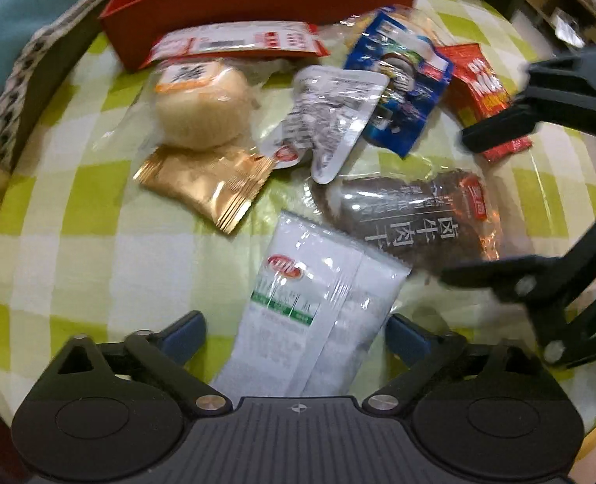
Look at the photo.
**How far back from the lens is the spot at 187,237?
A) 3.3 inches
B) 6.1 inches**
B) 6.1 inches

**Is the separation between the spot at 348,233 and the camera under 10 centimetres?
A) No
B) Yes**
A) No

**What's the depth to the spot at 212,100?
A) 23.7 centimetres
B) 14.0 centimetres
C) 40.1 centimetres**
B) 14.0 centimetres

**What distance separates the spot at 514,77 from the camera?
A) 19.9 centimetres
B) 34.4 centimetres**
A) 19.9 centimetres

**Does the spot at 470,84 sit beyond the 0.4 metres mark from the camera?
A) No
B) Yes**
A) No

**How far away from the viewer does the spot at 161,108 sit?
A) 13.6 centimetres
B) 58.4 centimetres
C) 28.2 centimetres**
A) 13.6 centimetres

